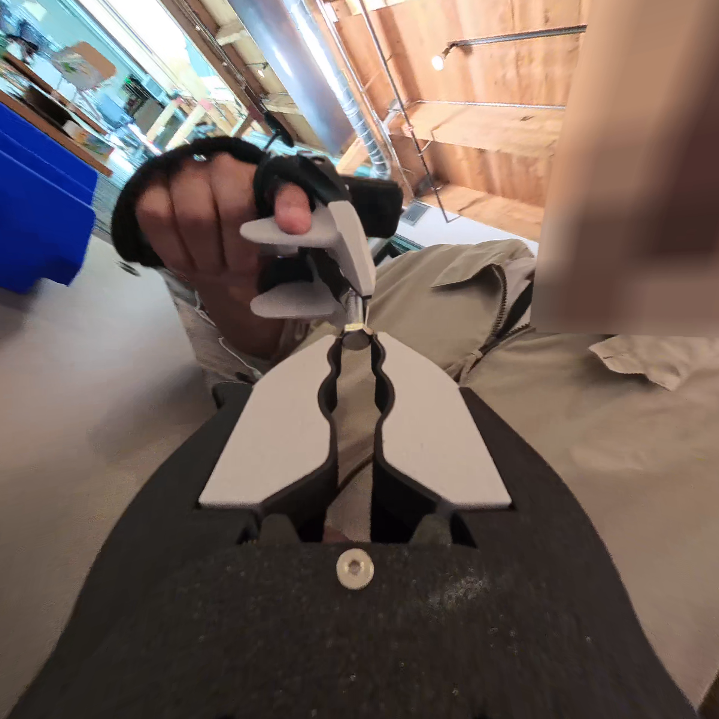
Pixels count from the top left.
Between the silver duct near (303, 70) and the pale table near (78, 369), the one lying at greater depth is the silver duct.
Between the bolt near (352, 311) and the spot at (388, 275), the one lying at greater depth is the spot at (388, 275).
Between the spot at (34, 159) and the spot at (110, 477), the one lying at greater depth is the spot at (34, 159).
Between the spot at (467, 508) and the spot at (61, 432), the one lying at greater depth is the spot at (61, 432).
